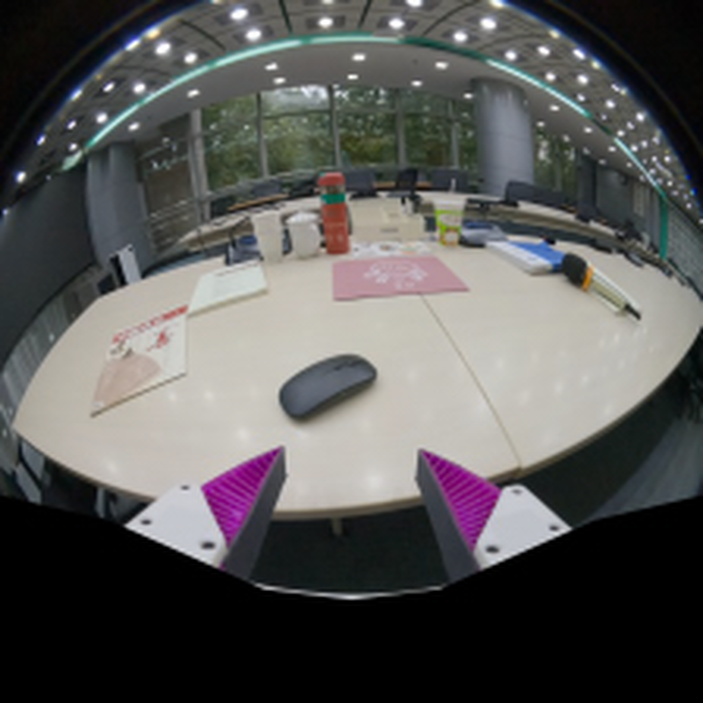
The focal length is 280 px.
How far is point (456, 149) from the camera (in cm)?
433.2
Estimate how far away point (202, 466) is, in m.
0.228
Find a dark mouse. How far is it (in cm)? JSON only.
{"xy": [318, 387], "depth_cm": 28.1}
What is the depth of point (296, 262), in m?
0.689
